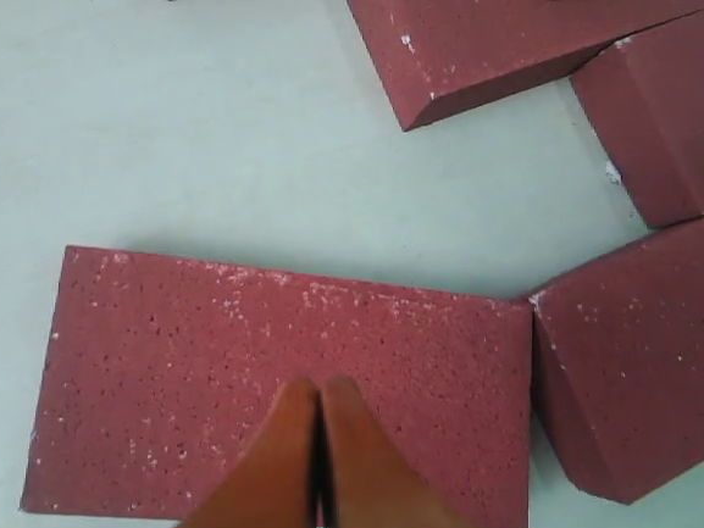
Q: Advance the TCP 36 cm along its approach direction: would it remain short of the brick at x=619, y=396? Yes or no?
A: No.
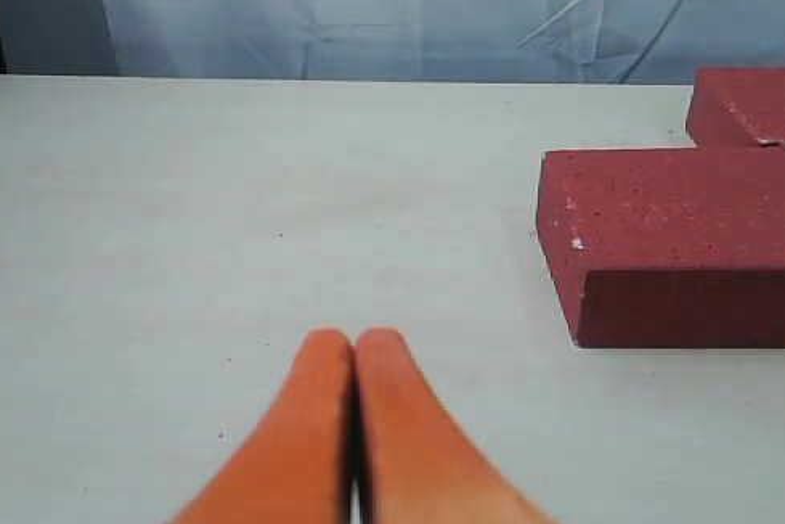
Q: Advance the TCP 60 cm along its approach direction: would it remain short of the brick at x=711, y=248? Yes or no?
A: No.
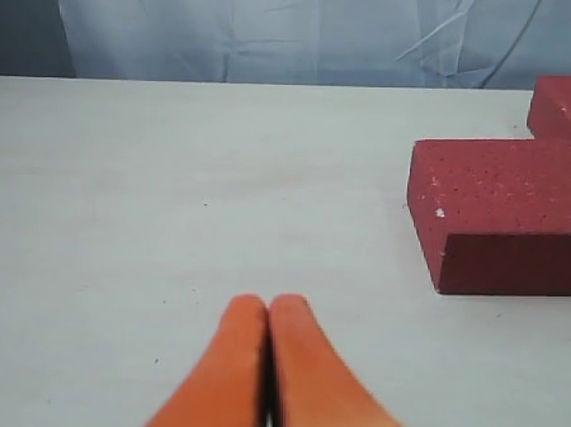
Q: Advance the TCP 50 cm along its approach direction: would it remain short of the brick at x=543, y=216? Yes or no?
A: No.
